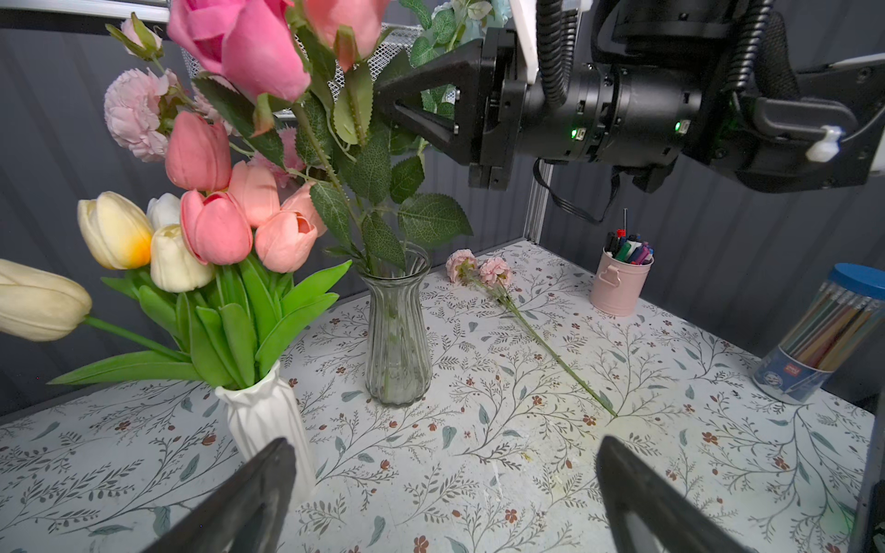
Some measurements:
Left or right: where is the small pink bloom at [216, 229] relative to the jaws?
Left.
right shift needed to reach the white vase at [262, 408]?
Nope.
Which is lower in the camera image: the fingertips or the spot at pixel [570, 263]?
The fingertips.
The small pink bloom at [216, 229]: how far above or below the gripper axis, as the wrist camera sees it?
Up: 0.027 metres.
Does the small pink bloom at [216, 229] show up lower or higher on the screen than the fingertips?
Higher.
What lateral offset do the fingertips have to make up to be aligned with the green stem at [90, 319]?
Left: 0.212 metres.
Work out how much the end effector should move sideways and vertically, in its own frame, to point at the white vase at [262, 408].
Left: 0.159 metres / down: 0.133 metres.
